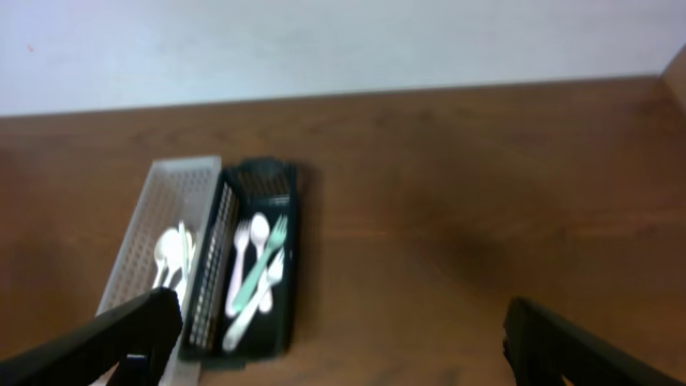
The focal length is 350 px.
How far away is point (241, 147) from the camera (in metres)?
0.705

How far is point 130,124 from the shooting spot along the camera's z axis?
2.590 ft

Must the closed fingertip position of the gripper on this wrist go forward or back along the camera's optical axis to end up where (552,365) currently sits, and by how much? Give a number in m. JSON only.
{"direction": "back", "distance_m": 0.019}

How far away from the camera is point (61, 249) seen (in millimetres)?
619

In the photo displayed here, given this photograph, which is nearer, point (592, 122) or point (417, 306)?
point (417, 306)

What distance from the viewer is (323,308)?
50.5 cm

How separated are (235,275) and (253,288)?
0.044 metres

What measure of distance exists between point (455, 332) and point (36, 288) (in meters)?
0.675

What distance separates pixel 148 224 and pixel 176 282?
10.3cm

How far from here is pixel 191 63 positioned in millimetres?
710

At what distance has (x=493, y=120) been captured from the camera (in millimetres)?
661

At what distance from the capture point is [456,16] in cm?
59.9

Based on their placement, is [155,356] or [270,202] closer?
[155,356]

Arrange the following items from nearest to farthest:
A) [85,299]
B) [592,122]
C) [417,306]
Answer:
[417,306] → [85,299] → [592,122]

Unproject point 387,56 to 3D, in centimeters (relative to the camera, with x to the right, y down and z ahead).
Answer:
(9.2, -26.2, 67.4)

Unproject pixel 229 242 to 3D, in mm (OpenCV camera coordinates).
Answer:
(-178, 83, 562)

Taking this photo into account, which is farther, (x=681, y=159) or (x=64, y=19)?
(x=64, y=19)

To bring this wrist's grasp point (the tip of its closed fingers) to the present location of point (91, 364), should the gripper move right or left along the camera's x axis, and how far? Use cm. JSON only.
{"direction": "left", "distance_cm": 4.6}

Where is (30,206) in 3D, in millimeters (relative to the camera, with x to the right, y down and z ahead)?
(-618, 30, 688)

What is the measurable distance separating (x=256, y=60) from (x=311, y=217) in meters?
0.345

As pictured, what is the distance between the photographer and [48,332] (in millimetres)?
535

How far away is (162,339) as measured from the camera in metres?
0.088

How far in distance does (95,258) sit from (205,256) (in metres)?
0.261

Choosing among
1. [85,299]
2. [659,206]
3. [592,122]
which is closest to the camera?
[659,206]

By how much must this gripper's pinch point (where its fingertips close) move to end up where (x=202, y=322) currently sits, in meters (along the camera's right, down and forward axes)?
(-0.184, 0.140, 0.368)

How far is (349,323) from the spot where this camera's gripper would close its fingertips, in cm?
42.1

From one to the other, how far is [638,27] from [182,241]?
861 mm
